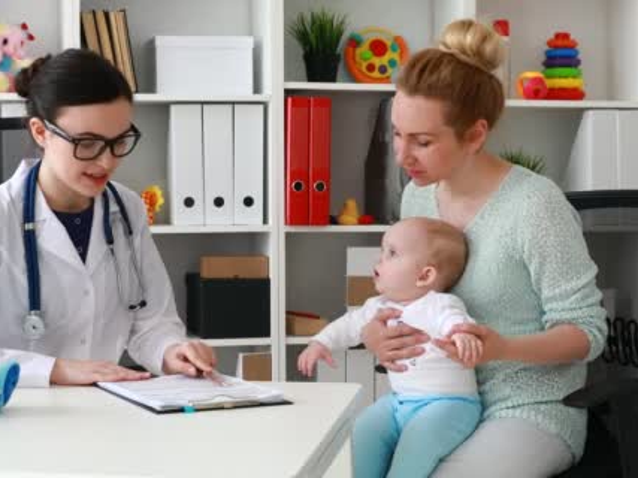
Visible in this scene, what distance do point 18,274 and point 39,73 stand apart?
377mm

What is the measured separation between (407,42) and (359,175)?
49cm

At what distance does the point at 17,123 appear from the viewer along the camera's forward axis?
2628 mm

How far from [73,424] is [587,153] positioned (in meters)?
2.49

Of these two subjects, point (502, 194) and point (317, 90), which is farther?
point (317, 90)

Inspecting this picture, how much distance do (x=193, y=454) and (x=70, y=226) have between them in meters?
0.88

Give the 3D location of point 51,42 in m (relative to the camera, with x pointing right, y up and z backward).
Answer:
(-0.84, 0.62, -3.60)

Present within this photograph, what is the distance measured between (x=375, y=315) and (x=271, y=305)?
1380 mm

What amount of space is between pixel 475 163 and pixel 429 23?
1789mm

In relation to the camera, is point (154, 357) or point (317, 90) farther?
point (317, 90)

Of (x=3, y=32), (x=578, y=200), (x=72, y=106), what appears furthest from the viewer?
(x=3, y=32)

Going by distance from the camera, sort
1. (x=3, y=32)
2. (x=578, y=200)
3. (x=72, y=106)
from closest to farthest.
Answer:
(x=72, y=106), (x=578, y=200), (x=3, y=32)

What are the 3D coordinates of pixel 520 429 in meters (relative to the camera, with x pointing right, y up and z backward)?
(0.34, -0.32, -1.97)

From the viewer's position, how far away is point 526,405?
6.65 ft

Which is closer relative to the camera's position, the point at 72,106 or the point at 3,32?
the point at 72,106

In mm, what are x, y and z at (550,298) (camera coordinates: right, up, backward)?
(405, -103, -2029)

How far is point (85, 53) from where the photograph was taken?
2.11 m

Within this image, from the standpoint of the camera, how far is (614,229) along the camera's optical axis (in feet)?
7.79

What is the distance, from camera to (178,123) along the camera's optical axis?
11.1 ft

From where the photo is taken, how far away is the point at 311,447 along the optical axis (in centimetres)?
136

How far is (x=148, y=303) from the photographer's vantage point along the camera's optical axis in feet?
7.15

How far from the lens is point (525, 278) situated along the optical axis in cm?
207

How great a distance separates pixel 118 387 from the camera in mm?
1741
